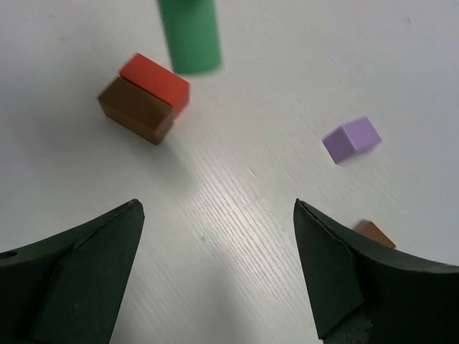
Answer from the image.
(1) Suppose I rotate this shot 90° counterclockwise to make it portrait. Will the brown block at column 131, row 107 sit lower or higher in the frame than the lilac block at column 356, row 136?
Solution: lower
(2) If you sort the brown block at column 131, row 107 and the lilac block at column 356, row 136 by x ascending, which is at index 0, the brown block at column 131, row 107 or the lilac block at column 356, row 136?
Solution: the brown block
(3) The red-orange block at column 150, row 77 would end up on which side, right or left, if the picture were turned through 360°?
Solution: left
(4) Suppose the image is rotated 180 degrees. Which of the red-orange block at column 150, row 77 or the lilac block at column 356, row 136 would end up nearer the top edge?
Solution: the lilac block
